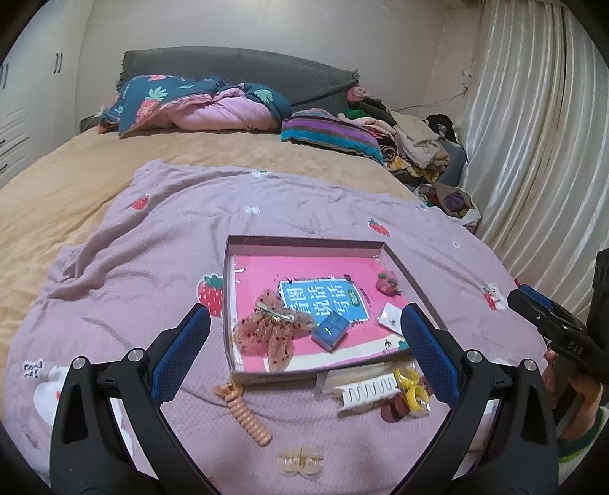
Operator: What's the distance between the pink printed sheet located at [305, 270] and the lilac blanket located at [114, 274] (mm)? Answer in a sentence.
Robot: The vector from the pink printed sheet located at [305, 270] to the lilac blanket located at [114, 274] has a length of 313 mm.
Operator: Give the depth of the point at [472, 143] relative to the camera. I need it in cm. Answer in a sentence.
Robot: The camera sees the point at [472, 143] at a depth of 149.2 cm.
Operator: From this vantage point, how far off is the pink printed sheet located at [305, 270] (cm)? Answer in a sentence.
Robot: The pink printed sheet located at [305, 270] lies at roughly 38.9 cm from the camera.
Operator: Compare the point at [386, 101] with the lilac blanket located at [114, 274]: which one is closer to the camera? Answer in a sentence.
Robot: Weighing the point at [386, 101] against the lilac blanket located at [114, 274] for camera distance, the nearer is the lilac blanket located at [114, 274].
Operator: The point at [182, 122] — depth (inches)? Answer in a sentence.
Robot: Relative to the camera, the point at [182, 122] sits at a depth of 38.6 in.
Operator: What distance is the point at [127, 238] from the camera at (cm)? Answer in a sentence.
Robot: Along the camera's viewing axis, the point at [127, 238] is 31.4 cm out.
